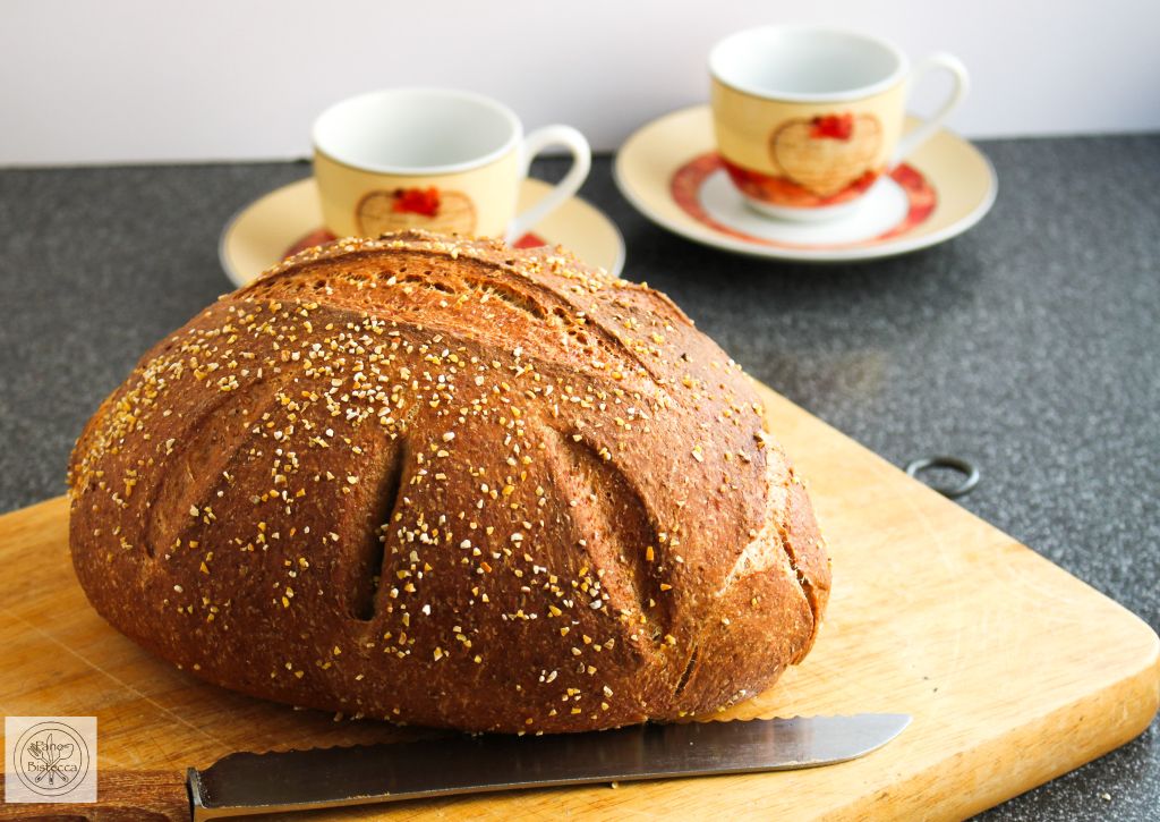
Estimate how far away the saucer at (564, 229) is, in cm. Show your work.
Edges: (218, 244), (621, 231)
Actual size ≈ 15.9 cm
Size in the image = √((621 - 218)² + (244 - 231)²) = 403 px
Focal length ≈ 2140 px
Depth = focal length × actual size / size in the image = 2140 × 15.9 / 403 = 84.4 cm
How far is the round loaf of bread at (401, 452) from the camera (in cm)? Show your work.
Edges: (66, 471), (831, 567)
Actual size ≈ 21.5 cm
Size in the image = √((831 - 66)² + (567 - 471)²) = 771 px
Depth = focal length × actual size / size in the image = 2140 × 21.5 / 771 = 59.7 cm
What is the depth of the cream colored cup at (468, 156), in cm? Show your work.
Edges: (312, 158), (590, 169)
Actual size ≈ 10.6 cm
Size in the image = √((590 - 312)² + (169 - 158)²) = 278 px
Depth = focal length × actual size / size in the image = 2140 × 10.6 / 278 = 81.6 cm
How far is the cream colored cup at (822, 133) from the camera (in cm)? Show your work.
Edges: (710, 92), (967, 92)
Actual size ≈ 10.2 cm
Size in the image = 967 - 710 = 257 px
Depth = focal length × actual size / size in the image = 2140 × 10.2 / 257 = 84.9 cm
